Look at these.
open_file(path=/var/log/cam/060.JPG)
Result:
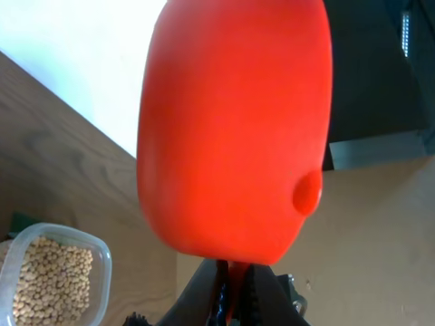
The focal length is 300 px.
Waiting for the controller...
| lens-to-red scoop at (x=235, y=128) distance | 7.4 centimetres |
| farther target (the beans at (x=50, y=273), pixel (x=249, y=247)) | the beans at (x=50, y=273) |
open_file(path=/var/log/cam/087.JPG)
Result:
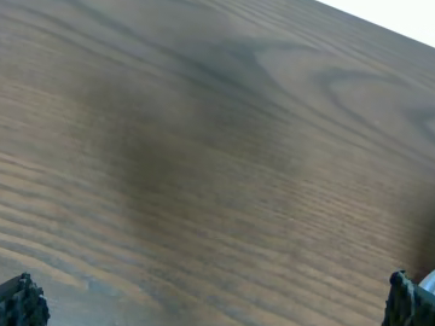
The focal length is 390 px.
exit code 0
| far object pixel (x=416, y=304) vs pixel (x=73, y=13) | pixel (x=73, y=13) |
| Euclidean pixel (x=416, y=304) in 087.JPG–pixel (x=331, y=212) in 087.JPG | 27.7 centimetres |
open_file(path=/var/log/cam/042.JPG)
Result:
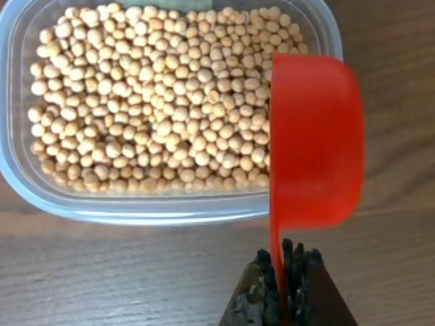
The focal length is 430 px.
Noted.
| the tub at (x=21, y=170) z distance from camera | 19.8 centimetres |
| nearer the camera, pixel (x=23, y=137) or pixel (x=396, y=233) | pixel (x=23, y=137) |
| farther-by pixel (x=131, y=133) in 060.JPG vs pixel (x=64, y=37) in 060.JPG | 25.1 centimetres |
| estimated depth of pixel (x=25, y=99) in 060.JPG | 41.5 centimetres |
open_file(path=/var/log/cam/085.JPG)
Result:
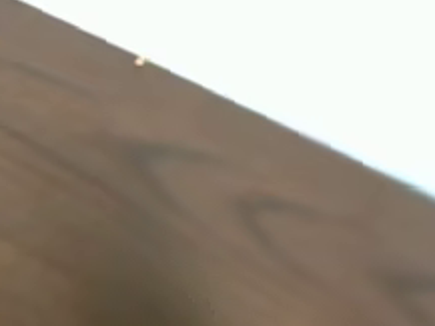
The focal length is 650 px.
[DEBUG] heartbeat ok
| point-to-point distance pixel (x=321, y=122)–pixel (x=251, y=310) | 17.2 centimetres |
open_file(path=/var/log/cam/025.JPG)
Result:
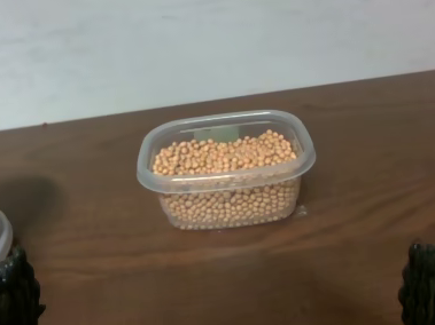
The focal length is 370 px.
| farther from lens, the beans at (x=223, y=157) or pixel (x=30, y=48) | pixel (x=30, y=48) |
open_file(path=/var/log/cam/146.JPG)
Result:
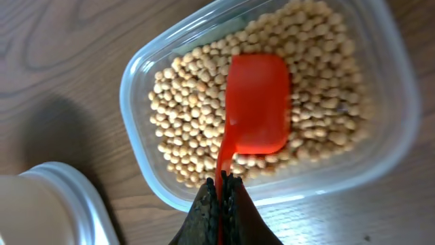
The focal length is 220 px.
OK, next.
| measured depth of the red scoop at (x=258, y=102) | 12.0 centimetres |
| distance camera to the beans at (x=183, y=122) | 15.4 centimetres |
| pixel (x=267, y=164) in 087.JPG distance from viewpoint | 35.6 centimetres |
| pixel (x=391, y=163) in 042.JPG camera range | 27.0 centimetres |
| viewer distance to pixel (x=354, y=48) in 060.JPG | 90.0 centimetres |
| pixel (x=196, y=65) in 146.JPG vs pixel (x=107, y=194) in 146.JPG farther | pixel (x=107, y=194) in 146.JPG |
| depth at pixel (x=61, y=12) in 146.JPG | 25.9 centimetres |
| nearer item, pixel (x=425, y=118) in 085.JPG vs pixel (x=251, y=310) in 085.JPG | pixel (x=251, y=310) in 085.JPG |
